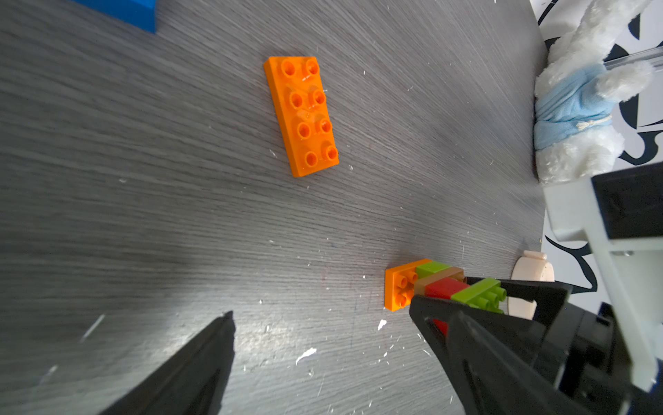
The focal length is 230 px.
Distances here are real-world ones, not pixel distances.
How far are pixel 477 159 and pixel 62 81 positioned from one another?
0.369 m

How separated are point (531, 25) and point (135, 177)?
2.126ft

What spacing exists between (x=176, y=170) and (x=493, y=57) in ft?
1.385

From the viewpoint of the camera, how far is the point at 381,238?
20.1cm

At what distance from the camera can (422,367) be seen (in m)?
0.248

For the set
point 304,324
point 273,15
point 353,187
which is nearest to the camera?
point 273,15

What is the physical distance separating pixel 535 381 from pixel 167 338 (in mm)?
143

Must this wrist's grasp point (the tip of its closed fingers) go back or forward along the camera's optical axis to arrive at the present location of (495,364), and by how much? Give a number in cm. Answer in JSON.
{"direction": "back", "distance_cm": 2.6}

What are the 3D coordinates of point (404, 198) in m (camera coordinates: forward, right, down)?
(0.218, 0.063, -0.002)

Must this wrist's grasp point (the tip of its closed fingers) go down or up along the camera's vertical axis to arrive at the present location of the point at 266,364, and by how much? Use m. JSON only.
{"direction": "down", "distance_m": 0.043}

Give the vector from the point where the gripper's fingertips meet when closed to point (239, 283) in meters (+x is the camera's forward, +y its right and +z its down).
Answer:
(0.034, -0.055, -0.007)

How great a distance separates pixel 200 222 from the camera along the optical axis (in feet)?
0.383

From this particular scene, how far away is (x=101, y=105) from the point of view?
0.094 meters

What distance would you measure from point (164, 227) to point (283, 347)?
0.097 metres

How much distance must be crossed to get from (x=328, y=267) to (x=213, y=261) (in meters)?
0.076

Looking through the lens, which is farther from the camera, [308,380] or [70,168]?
[308,380]

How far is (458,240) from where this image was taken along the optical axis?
287 mm

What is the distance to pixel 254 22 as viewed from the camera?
129mm

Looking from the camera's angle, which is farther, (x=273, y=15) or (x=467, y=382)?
(x=273, y=15)

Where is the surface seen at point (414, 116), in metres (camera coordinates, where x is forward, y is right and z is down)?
(0.223, 0.074, -0.076)

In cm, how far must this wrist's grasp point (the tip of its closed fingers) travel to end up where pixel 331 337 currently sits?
8.8

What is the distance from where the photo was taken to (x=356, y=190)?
0.181m

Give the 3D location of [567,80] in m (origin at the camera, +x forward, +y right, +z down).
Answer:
(0.407, 0.406, -0.197)

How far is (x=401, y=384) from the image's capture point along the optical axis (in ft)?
0.738

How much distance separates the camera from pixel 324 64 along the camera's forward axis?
159 millimetres

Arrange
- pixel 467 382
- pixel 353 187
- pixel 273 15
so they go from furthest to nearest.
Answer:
pixel 353 187
pixel 273 15
pixel 467 382

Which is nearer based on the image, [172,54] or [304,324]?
[172,54]
